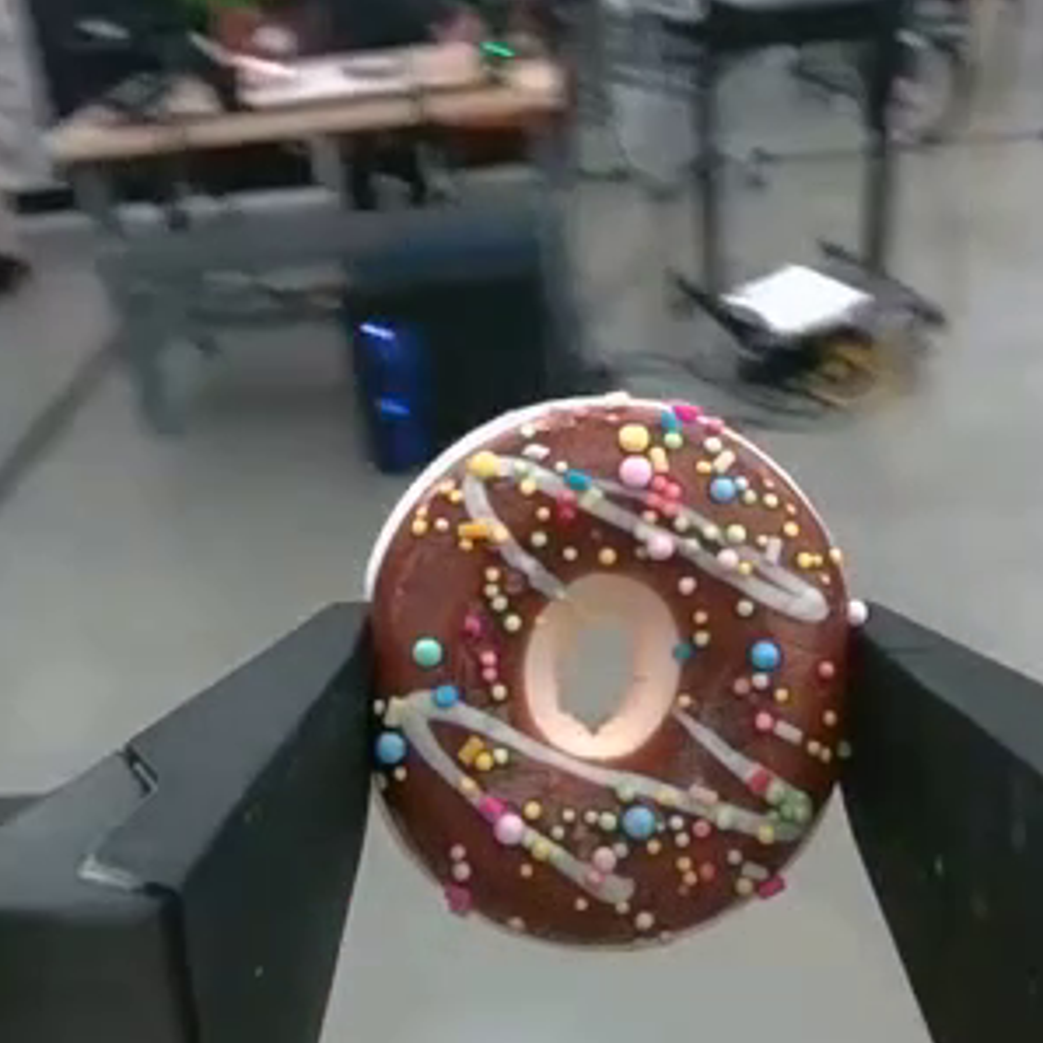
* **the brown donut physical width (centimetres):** 4.0
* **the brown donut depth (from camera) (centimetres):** 9.9
